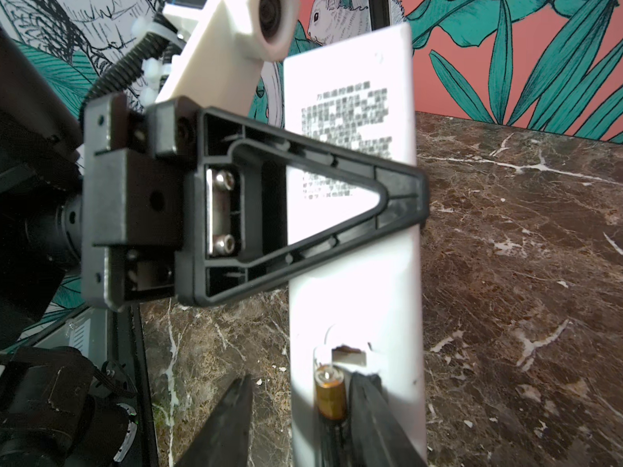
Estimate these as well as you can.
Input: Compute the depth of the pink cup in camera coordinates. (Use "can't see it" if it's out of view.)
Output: can't see it
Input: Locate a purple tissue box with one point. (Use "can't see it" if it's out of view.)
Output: can't see it
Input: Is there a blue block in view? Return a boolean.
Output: False
